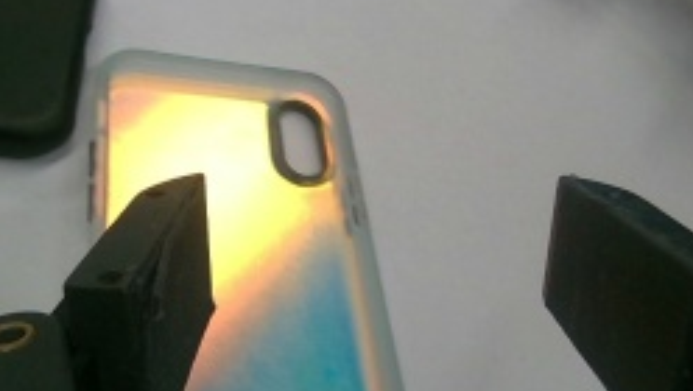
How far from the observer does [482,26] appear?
0.887 feet

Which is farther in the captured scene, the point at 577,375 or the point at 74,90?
the point at 577,375

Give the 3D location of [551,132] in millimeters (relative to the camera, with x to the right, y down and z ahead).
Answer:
(83, -25, 251)

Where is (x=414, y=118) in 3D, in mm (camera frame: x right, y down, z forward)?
(24, -28, 222)

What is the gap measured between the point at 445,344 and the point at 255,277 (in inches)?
2.31

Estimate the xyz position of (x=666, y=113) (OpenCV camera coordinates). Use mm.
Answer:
(153, -39, 298)

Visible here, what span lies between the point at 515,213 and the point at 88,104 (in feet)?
0.475

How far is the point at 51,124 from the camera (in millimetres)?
151

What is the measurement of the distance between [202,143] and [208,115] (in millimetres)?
11

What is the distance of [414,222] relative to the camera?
196 millimetres

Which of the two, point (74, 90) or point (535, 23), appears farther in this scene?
point (535, 23)

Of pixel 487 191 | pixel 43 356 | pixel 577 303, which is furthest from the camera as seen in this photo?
pixel 487 191

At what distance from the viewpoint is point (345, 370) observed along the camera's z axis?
6.24 inches

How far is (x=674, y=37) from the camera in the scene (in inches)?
13.54

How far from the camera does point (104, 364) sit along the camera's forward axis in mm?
71

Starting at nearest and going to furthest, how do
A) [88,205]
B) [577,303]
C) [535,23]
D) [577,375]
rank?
[577,303]
[88,205]
[577,375]
[535,23]

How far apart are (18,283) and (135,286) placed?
0.273ft

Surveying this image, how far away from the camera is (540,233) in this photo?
218 mm

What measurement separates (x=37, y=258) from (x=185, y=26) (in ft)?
0.308

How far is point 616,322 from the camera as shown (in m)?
0.087

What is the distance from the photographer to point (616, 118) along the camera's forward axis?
0.277 meters

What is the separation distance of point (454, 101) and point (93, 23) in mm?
131

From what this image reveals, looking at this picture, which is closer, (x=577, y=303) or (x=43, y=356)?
(x=43, y=356)
